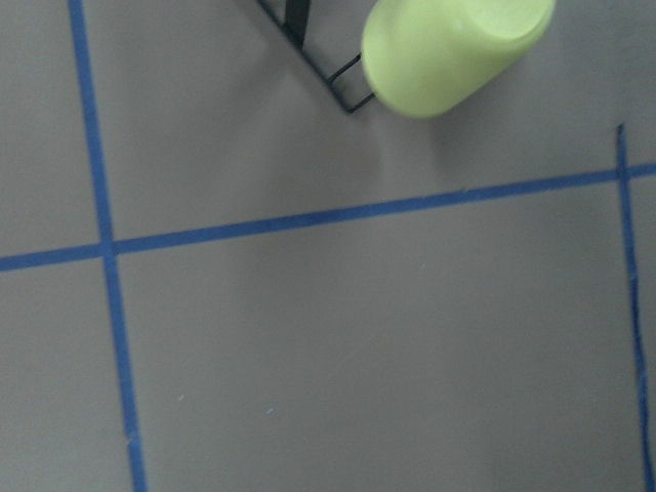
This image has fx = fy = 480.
Distance (the surface at (327, 71), the yellow cup at (451, 52)): 14.4 cm
farther target (the yellow cup at (451, 52), the surface at (546, 341)): the surface at (546, 341)
depth at the surface at (589, 195): 40.3 cm
range to the surface at (327, 71): 36.5 cm
the surface at (366, 376) distance from lens: 37.9 cm
